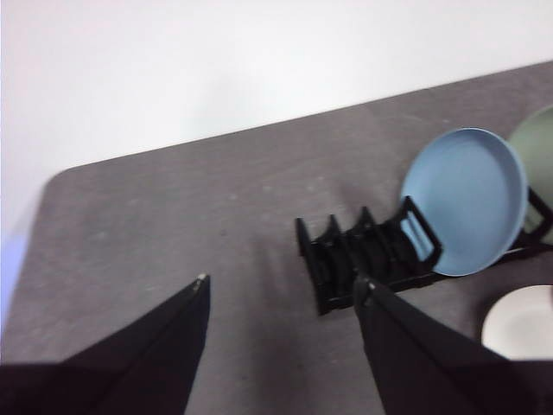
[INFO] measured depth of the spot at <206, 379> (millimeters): 509
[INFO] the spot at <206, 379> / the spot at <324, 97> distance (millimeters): 626
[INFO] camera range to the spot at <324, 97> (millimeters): 876
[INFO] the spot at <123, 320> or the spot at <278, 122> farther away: spot at <278, 122>
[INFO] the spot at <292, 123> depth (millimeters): 872
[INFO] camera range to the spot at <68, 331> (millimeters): 573
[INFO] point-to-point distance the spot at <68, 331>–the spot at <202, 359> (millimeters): 210
